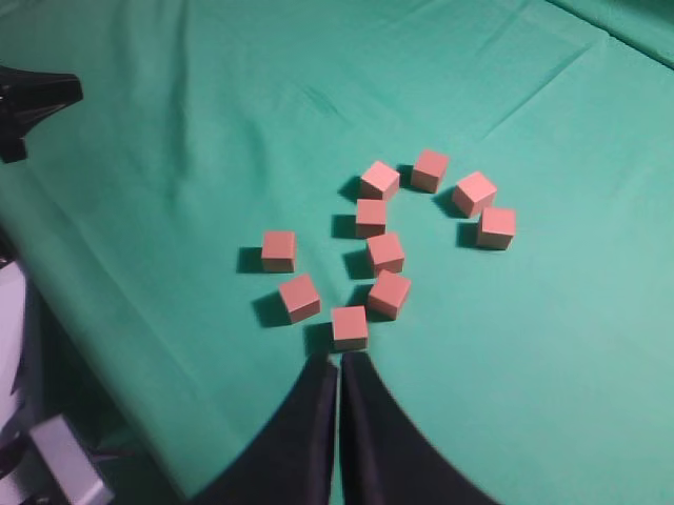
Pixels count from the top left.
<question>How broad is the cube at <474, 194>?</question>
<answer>~1.6 in</answer>
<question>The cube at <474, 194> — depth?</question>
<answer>~21.2 in</answer>
